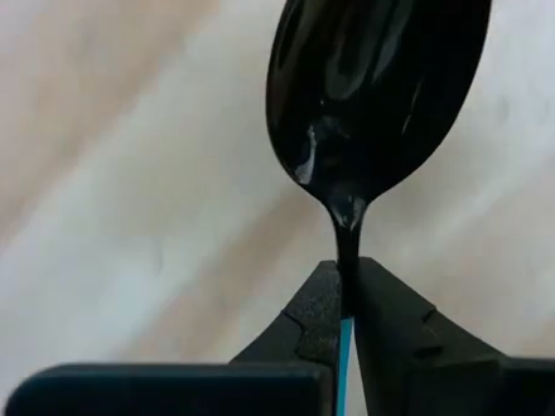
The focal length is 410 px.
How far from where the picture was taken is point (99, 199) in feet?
0.39

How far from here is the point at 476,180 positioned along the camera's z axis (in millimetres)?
115

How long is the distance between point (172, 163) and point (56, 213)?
3.7 centimetres

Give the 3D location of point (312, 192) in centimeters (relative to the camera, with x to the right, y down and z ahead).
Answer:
(0.8, -0.4, 9.2)

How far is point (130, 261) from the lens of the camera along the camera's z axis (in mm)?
124

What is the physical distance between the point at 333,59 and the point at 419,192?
0.172 ft

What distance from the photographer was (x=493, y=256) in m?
0.12

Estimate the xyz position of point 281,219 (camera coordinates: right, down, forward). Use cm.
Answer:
(0.2, 0.3, 12.0)

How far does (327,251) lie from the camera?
122 millimetres

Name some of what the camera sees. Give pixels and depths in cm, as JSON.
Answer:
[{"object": "black spoon", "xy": [376, 81], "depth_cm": 8.2}, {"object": "wooden table", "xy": [48, 163], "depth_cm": 11.5}]

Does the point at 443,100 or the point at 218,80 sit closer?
the point at 443,100

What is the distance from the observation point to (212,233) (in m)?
0.12

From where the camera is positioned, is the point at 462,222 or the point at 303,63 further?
the point at 462,222

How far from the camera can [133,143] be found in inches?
4.45

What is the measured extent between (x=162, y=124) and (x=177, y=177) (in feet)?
0.05

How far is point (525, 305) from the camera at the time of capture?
12.8cm

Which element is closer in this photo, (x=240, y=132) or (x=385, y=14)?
(x=385, y=14)

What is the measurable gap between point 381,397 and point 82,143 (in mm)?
97
